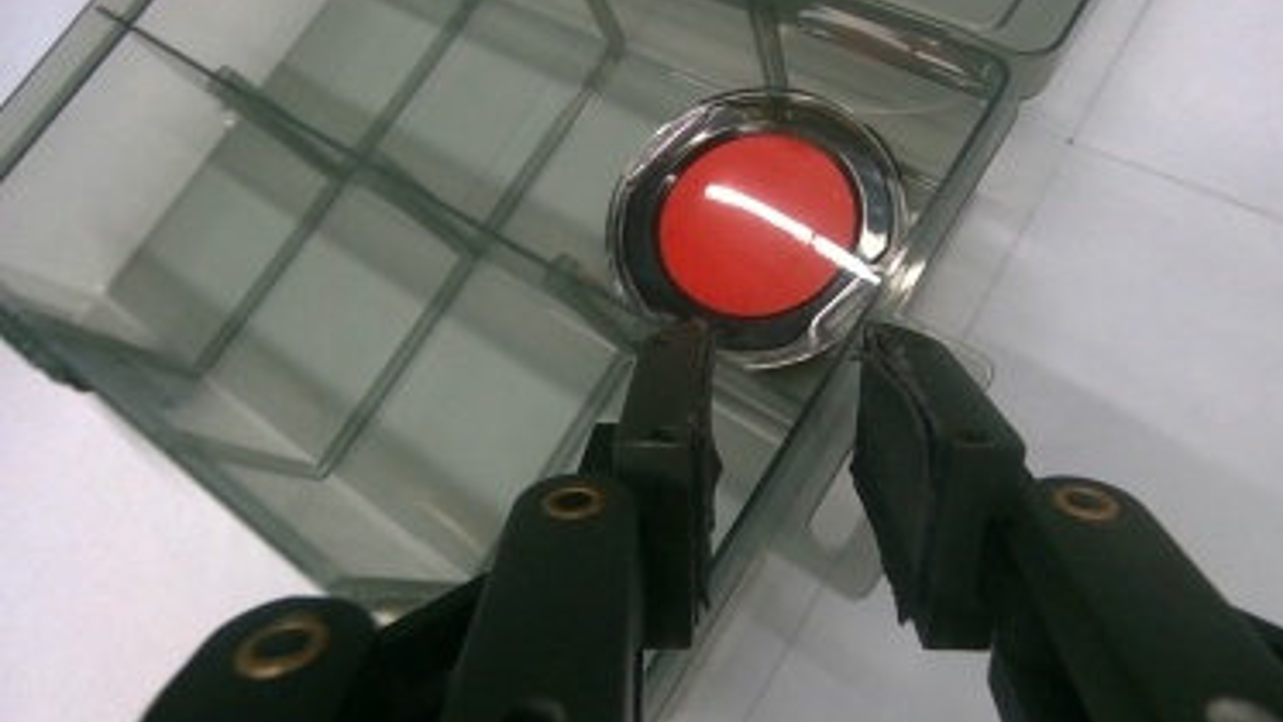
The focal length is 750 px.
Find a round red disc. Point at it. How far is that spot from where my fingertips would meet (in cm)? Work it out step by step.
Where the fingertips would meet: pixel (786, 411), depth ≈ 11.2 cm
Round red disc: pixel (758, 218), depth ≈ 15.0 cm
Forward = object depth − fingertip depth = 15.0 − 11.2 = 3.8 cm
Right of the fingertips ≈ -0.3 cm
Down from the fingertips ≈ -3.6 cm
Total distance = √(forward² + right² + down²) = √(3.8² + (-0.3)² + (-3.6)²) = 5.2 cm
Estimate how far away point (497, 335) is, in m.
0.170
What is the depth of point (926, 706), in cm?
13.3
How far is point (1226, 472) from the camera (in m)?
0.133
